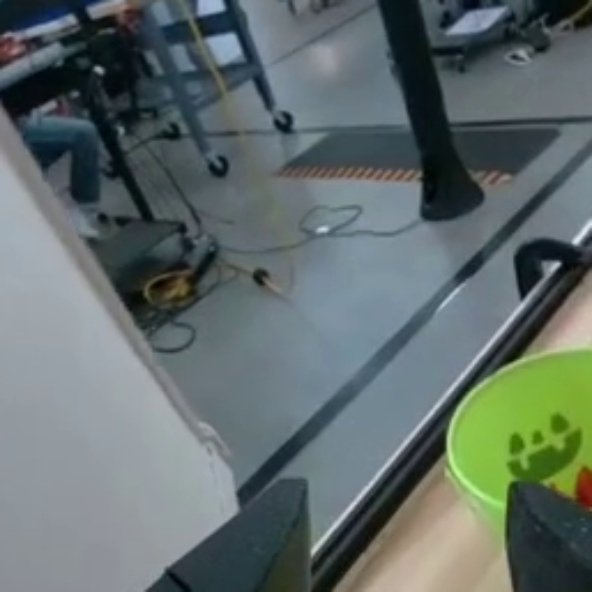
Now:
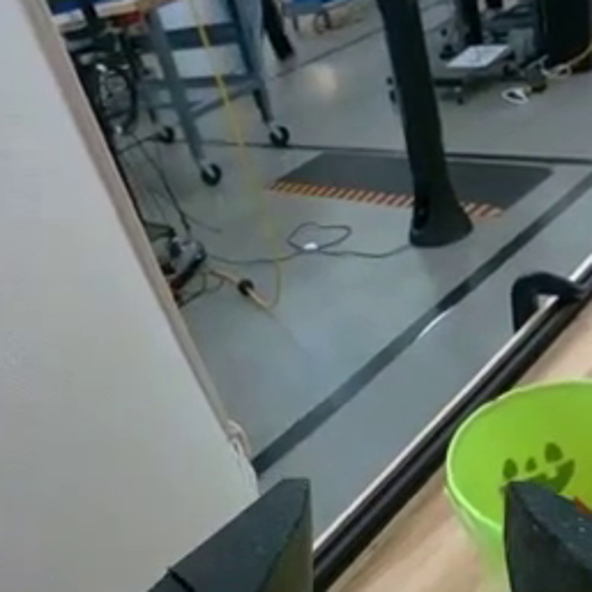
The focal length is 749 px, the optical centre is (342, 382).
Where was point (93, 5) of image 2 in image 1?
[85, 8]
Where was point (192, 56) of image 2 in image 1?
[189, 49]
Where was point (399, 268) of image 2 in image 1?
[413, 244]
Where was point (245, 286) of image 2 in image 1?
[260, 276]
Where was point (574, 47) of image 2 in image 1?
[576, 1]
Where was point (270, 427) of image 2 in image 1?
[292, 416]
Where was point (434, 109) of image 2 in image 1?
[434, 80]
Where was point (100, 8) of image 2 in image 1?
[92, 10]
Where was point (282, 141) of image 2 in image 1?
[286, 126]
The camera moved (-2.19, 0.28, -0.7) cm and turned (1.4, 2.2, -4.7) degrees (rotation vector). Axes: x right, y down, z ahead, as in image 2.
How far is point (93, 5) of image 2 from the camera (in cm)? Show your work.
Match in image 1: (85, 8)
Lens distortion: small
Corrected for the turn = (85, 8) rotated by (-1.4, -2.2, 4.7) degrees = (87, 5)
Disparity in x = 87 − 93 = -6 px, too small to triangulate
Estimated depth ≈ 317.2 cm
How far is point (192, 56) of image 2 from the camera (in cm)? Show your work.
Match in image 1: (189, 49)
Lens distortion: small
Corrected for the turn = (189, 49) rotated by (-1.4, -2.2, 4.7) degrees = (188, 56)
Disparity in x = 188 − 192 = -4 px, too small to triangulate
Estimated depth ≈ 416.9 cm
